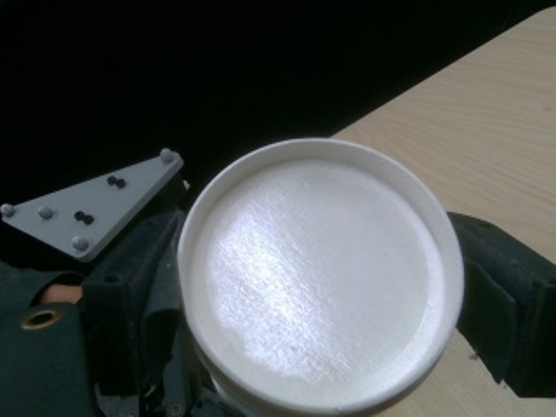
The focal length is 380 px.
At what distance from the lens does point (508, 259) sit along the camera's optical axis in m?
0.07

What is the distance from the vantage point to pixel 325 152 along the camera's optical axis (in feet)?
0.30

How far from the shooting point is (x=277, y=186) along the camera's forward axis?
0.295 ft

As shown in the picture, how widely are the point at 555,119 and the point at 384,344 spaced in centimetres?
39.7

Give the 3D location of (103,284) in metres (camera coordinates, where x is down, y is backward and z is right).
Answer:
(0.013, -0.066, -0.031)

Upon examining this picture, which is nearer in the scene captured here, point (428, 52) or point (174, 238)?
point (174, 238)

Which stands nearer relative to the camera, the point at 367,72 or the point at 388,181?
the point at 388,181

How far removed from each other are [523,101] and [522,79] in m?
0.05

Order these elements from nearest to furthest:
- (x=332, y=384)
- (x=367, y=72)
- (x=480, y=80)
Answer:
1. (x=332, y=384)
2. (x=480, y=80)
3. (x=367, y=72)

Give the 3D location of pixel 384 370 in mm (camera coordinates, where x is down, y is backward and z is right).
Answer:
(31, -72, 20)

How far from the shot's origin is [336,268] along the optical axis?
0.08 m

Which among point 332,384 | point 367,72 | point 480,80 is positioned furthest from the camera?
point 367,72

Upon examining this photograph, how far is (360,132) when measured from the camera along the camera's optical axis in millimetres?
495

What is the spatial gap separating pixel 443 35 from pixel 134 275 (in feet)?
2.47

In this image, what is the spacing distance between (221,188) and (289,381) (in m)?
0.04

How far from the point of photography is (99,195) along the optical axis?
165 millimetres

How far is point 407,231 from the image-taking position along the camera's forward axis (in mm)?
85

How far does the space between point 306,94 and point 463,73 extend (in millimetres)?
241

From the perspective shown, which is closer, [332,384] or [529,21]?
[332,384]

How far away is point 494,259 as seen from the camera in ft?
0.26

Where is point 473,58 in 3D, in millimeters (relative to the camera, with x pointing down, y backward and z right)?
(-208, -521, 270)

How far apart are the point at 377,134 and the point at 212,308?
43.7 cm

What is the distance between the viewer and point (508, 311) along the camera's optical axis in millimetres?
73
